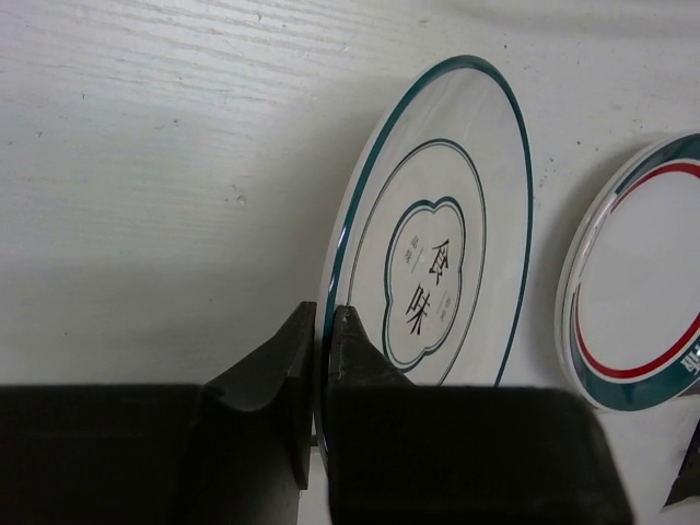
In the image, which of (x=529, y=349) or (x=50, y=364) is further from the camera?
(x=529, y=349)

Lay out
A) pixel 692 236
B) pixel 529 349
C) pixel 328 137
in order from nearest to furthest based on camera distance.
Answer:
pixel 328 137
pixel 529 349
pixel 692 236

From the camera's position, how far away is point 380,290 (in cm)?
18.5

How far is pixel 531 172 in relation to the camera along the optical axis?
0.758 feet

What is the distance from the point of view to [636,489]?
389mm

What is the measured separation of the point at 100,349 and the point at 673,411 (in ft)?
1.483

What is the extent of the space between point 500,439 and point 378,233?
0.147 m

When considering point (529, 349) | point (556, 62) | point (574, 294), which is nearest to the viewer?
point (556, 62)

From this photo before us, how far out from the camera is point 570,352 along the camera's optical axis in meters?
0.277

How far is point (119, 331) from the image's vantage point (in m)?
0.196

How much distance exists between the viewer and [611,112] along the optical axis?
265mm

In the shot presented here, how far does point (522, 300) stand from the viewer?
267mm

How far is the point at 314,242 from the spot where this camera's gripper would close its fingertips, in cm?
7.5

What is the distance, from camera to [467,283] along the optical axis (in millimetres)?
231

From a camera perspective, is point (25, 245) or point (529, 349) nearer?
point (25, 245)

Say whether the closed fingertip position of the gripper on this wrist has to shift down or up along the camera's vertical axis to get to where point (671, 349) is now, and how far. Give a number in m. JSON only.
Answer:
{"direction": "down", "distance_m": 0.048}

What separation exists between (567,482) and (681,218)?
0.364 metres

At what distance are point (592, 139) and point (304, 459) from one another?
10.41 inches

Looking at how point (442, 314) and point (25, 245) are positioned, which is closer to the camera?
point (25, 245)

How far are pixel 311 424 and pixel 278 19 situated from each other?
0.167 metres

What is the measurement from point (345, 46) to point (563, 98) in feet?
0.455

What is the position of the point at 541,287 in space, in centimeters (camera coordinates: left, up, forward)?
(-13.2, -1.3, 28.2)

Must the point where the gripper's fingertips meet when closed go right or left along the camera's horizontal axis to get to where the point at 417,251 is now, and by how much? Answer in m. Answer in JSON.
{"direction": "right", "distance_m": 0.040}

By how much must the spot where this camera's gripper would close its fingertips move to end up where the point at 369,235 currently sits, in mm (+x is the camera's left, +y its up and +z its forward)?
(-16, 29, 22)

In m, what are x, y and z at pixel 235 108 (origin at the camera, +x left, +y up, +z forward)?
(0.047, 0.070, 0.189)

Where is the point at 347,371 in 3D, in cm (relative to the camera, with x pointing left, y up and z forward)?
(-0.1, -2.1, 8.7)

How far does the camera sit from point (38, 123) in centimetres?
16.5
